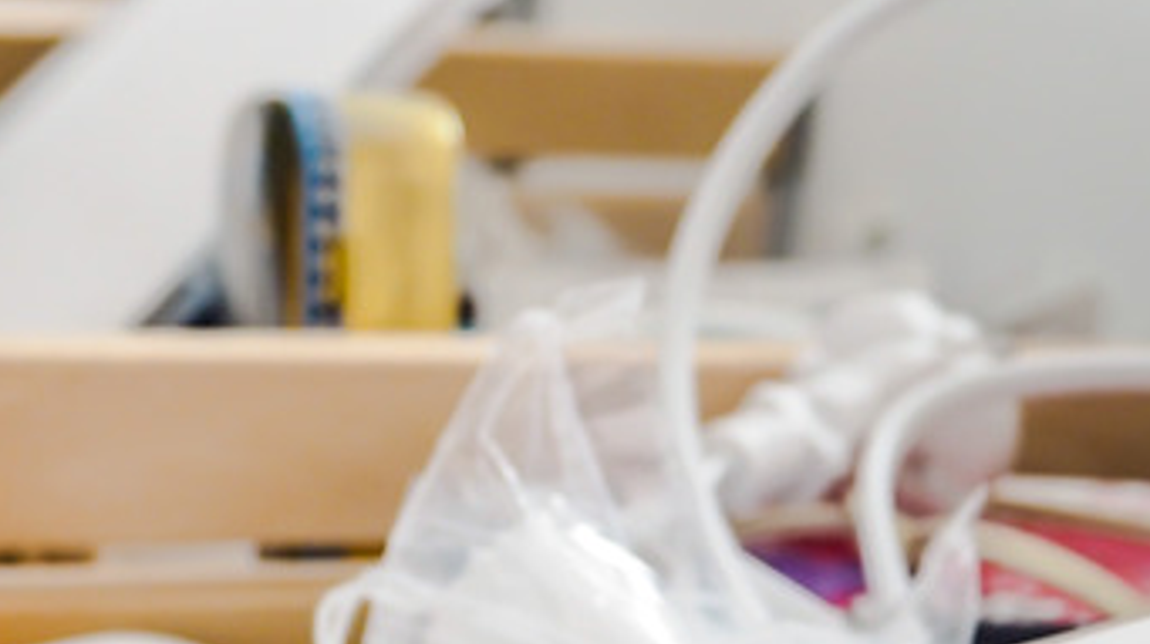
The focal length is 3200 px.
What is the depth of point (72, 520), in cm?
52.9
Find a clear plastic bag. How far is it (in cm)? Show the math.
Pixel: (588, 598)
Edge pixels: (318, 618), (972, 558)
Size in the image = sqrt((972 - 318)^2 + (618 - 558)^2) = 657 px
Real size: about 8.8 cm
Distance from the camera = focal length * real size / size in the image = 3200 * 8.8 / 657 = 42.9 cm
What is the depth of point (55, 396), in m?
0.518
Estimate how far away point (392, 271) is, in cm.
58.4
